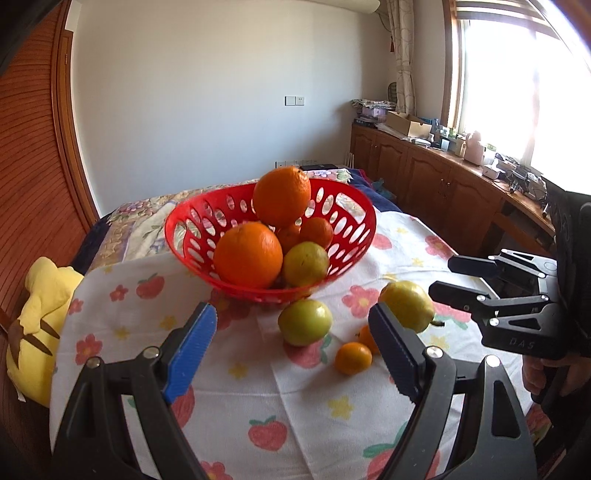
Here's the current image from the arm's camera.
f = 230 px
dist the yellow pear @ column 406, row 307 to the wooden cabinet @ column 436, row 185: 139 cm
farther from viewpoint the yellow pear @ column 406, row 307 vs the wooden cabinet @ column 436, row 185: The wooden cabinet
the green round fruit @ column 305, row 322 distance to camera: 20 cm
